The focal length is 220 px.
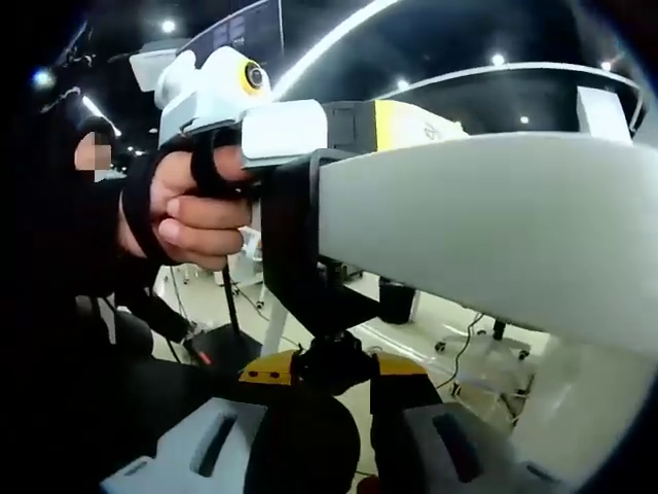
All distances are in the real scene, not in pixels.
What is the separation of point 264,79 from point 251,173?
93mm

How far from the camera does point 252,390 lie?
0.209 ft

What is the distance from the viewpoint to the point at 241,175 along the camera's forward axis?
8.5 cm

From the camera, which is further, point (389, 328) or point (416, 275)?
point (389, 328)

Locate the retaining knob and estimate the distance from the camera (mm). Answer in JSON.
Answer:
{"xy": [334, 363], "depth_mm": 91}

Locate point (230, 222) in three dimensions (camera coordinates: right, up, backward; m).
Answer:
(-0.061, 0.014, -0.112)

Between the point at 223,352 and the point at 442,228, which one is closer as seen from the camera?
the point at 442,228

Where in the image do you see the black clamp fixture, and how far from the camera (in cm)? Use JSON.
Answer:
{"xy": [298, 268], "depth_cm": 6.8}

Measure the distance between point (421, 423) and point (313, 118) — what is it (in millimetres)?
108

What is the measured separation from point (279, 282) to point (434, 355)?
3.989 feet

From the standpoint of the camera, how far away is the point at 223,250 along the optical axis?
11.6 cm

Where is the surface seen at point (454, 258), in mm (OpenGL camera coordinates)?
(18, -2, -31)

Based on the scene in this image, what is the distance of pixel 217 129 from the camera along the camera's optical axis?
75mm

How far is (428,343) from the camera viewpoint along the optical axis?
1.12m

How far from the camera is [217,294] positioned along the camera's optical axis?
5.169 ft

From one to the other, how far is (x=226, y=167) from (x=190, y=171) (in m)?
0.02

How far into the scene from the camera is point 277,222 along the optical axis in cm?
8.0

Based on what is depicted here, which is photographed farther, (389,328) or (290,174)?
(389,328)

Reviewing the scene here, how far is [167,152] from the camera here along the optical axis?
0.09m
